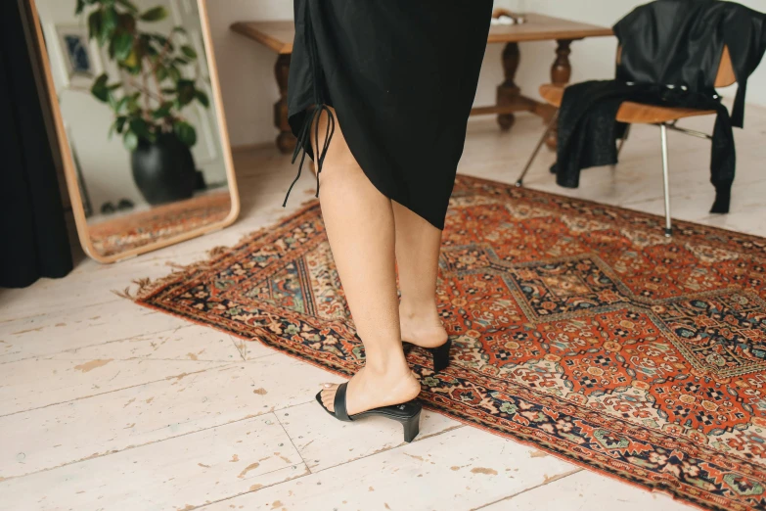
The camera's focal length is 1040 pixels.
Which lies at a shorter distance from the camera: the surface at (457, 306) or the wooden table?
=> the surface at (457, 306)
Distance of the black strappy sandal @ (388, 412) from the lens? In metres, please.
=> 1.73 m
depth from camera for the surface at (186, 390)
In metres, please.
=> 1.90 m
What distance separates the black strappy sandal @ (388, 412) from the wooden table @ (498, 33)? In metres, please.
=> 1.67 m
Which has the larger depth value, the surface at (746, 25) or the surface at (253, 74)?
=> the surface at (253, 74)
